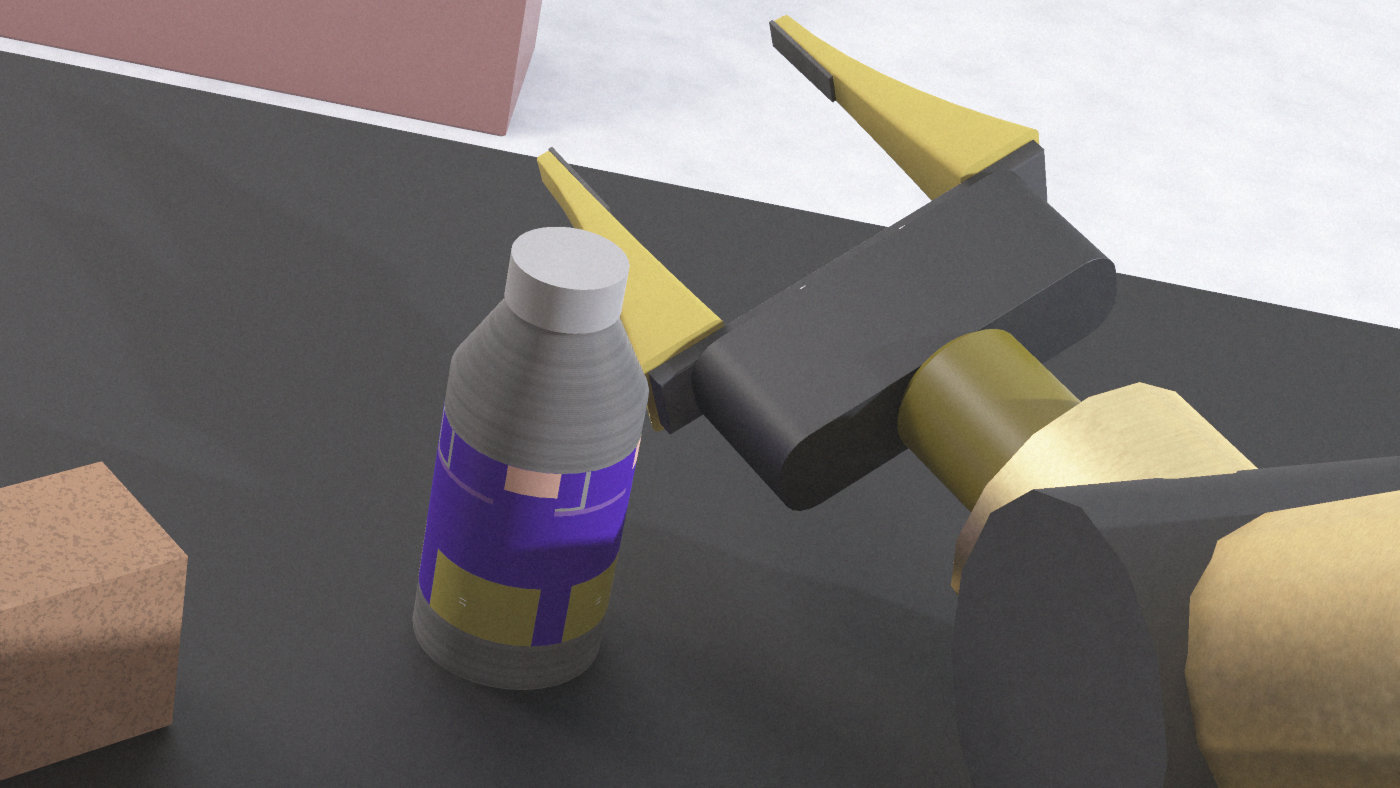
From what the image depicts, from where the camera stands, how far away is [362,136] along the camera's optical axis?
40.08 inches

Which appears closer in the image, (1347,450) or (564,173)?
(564,173)

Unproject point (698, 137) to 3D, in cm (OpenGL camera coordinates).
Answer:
(-0.1, 21.4, -245.7)

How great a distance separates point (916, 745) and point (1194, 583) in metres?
0.136

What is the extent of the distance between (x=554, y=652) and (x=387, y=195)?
25.7 centimetres

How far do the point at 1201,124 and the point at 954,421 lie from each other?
1.919 metres

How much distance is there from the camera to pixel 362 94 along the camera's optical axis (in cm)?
238.7

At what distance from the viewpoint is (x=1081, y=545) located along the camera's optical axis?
694mm

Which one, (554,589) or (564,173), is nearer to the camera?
(554,589)

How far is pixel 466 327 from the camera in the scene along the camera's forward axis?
0.928 metres

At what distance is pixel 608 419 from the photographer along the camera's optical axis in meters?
0.743

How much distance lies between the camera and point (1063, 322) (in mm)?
817

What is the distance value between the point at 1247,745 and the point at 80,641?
0.912 feet

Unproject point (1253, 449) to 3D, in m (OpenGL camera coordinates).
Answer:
(0.178, -0.018, -0.947)

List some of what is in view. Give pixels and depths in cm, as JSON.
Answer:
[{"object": "bottle", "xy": [533, 470], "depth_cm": 74.4}]

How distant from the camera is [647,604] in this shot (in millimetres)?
824

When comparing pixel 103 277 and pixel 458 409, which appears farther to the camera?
pixel 103 277

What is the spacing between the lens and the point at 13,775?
0.721 m
